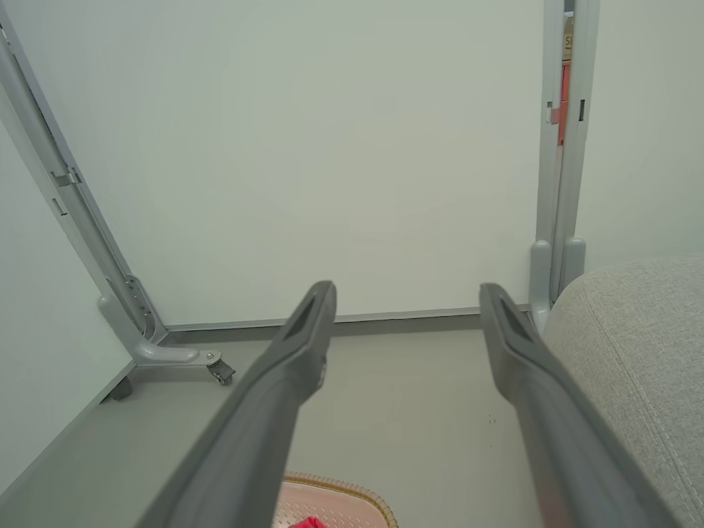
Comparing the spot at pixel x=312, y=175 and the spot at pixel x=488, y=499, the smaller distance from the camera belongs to the spot at pixel x=488, y=499.
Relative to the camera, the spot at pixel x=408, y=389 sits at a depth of 721 millimeters.
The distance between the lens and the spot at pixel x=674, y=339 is 270 millimeters.
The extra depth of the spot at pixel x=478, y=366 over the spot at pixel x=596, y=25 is 219 millimeters.
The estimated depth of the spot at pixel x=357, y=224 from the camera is 751 millimeters.
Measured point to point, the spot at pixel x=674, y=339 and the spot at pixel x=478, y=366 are 481 millimeters apart.
